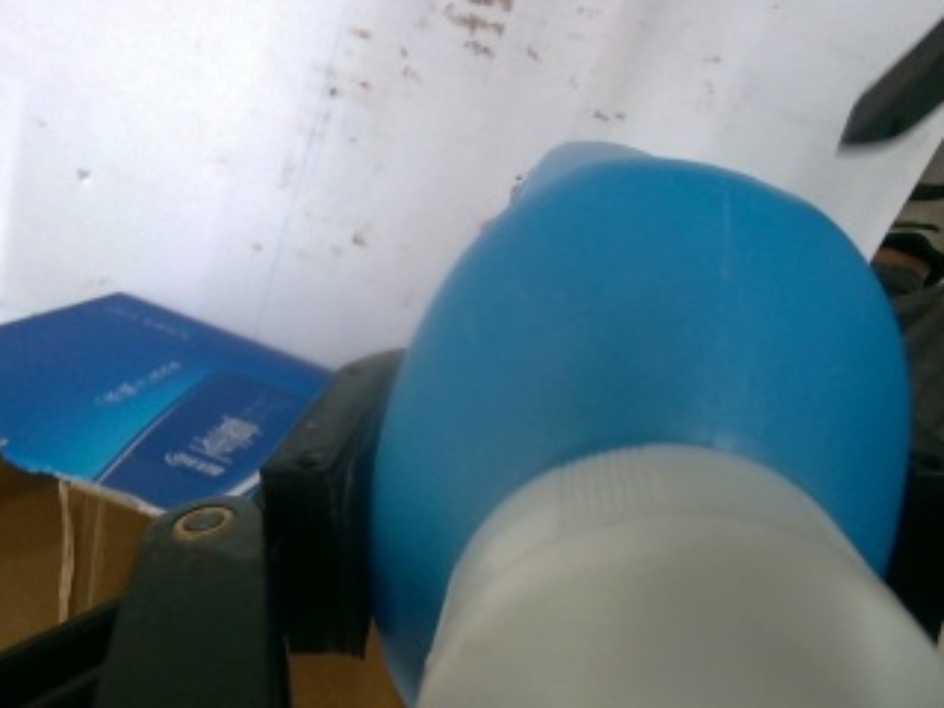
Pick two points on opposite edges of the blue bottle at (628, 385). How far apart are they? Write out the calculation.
True size ≈ 6.9 cm
Edge pixels: (379, 456), (889, 311)
Apparent size = √((889 − 379)² + (456 − 311)²) = 530 px
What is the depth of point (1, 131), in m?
0.345
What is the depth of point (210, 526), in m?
0.073
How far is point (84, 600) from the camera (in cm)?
24.7
